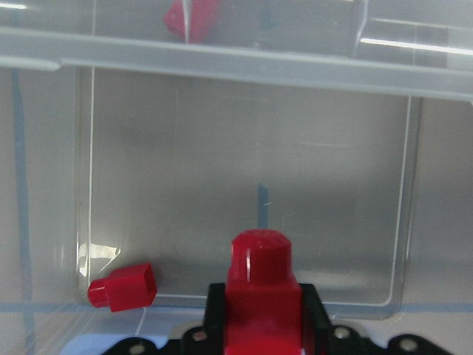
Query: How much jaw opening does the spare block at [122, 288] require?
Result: about 39 mm
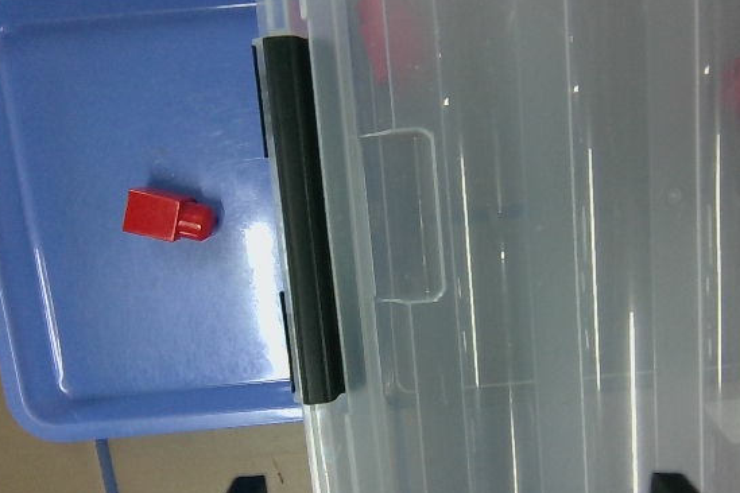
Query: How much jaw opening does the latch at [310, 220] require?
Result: about 23 mm
